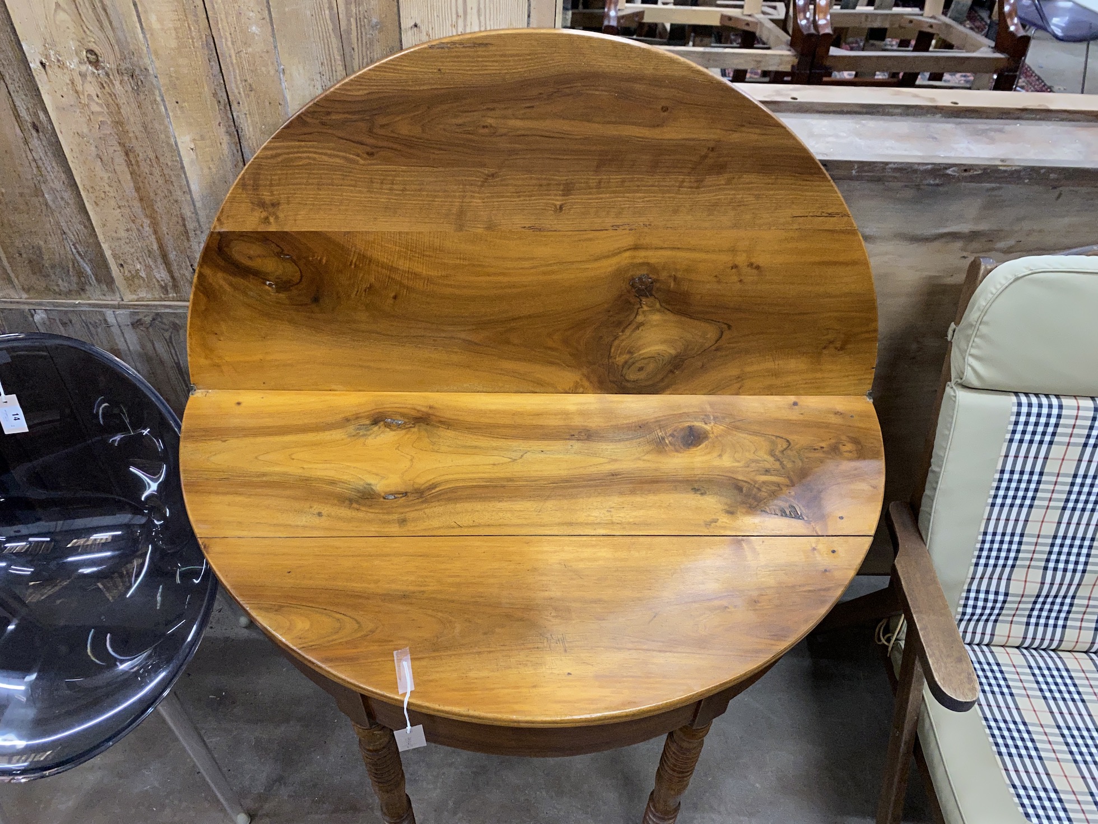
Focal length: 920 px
What is the true length of the paper tag with string located at (x=405, y=690), not its size in pixels?
A. 77 mm
B. 114 mm
B. 114 mm
Which is further off, the wooden armrest or the paper tag with string located at (x=405, y=690)?
A. the paper tag with string
B. the wooden armrest
B. the wooden armrest
Estimate the true distance between the paper tag with string located at (x=405, y=690) and the wooden armrest located at (x=931, y=615).
A. 1929 mm
B. 1216 mm
C. 484 mm
D. 767 mm
D. 767 mm
What gripper opening do I need for the wooden armrest?
A. 59 mm
B. 105 mm
A. 59 mm
